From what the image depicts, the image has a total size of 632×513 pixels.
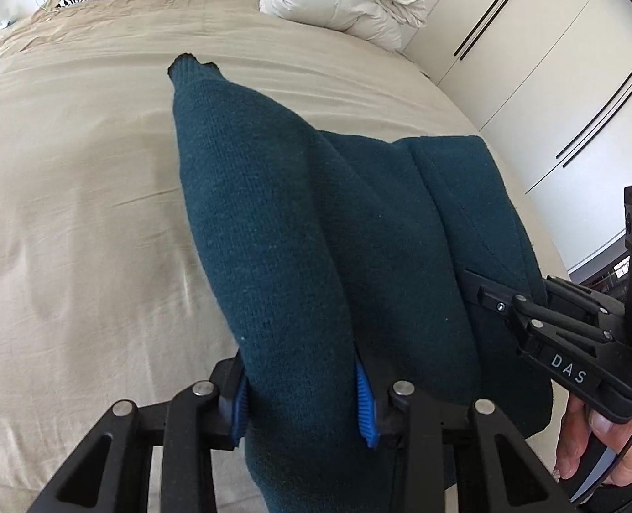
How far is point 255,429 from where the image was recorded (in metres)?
0.081

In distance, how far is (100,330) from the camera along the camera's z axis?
12.7 cm

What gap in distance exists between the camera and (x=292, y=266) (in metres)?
0.085

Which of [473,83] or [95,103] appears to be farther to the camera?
[473,83]

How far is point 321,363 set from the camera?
0.268ft

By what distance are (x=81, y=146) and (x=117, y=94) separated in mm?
102

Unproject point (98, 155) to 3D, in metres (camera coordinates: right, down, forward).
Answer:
(-0.192, -0.092, 0.180)

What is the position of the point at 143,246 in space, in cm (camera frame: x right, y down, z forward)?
(-11.9, -0.8, 16.6)

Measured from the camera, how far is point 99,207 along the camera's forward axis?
162 mm

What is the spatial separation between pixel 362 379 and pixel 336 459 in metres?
0.035

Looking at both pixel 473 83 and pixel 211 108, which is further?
pixel 473 83

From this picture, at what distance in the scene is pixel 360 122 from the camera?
1.228 feet

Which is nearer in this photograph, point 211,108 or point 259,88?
point 211,108

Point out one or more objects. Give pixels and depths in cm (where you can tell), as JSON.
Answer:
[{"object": "beige bed", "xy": [49, 220]}, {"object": "dark teal knit sweater", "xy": [278, 220], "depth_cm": 8.6}]

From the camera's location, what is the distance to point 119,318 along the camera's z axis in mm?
137

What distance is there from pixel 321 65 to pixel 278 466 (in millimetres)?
597

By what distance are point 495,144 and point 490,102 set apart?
0.767ft

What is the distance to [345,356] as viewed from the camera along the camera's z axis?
8.7 centimetres
